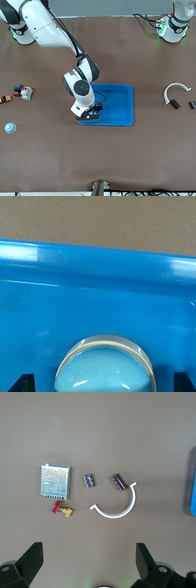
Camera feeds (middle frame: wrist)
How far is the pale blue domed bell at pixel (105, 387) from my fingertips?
The gap is 0.043 meters.

